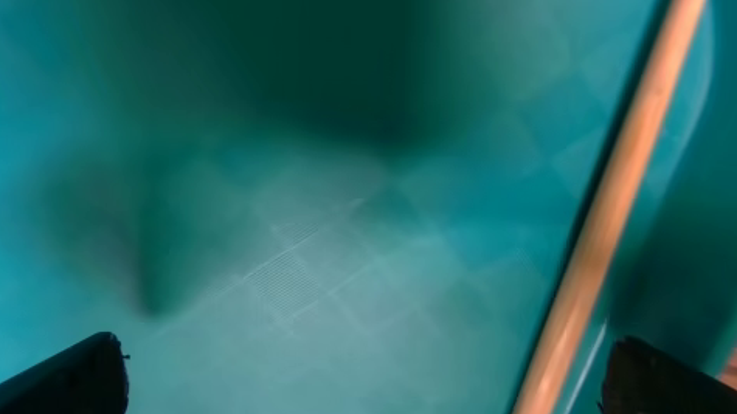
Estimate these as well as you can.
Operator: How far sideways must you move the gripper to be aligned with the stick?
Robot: Lining my fingers up with the stick takes a sideways move of 4.5 cm right.
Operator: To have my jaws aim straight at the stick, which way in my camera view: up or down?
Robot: To point right at the stick, the image-frame shift for the gripper is up.
